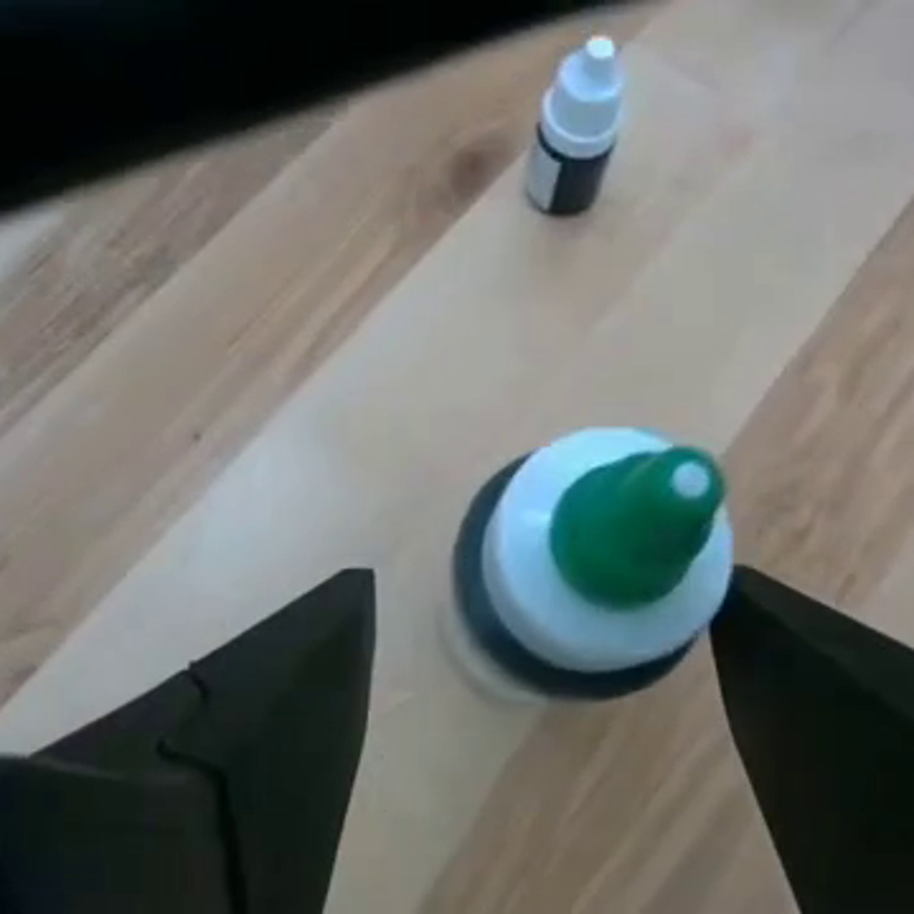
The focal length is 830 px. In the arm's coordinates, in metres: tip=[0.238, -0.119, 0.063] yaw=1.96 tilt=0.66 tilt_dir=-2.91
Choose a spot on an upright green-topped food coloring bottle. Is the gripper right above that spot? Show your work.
Upright green-topped food coloring bottle: pixel (602, 564)
Where the gripper would land: (551, 609)
Offset right in the picture ≈ 0.000 m
Offset up in the picture ≈ 0.001 m
Picture right, in the arm's axes = (cos(yaw), sin(yaw)) = (cos(1.96), sin(1.96)) = (-0.379, 0.925)
Picture up, in the arm's axes = (-sin(yaw), cos(yaw)) = (-0.925, -0.379)
Move = offset right × picture right + offset up × picture up = 0.000 × (-0.379, 0.925) + 0.001 × (-0.925, -0.379) = (-0.001, 0.000) m
Goal = tip + move = (0.238, -0.119) + (-0.001, 0.000) = (0.237, -0.119) m
Length of the move = √((-0.001)² + 0.000²) = 0.001 m
Lined up (within 0.02 m)? 0.001 < 0.02, so yes
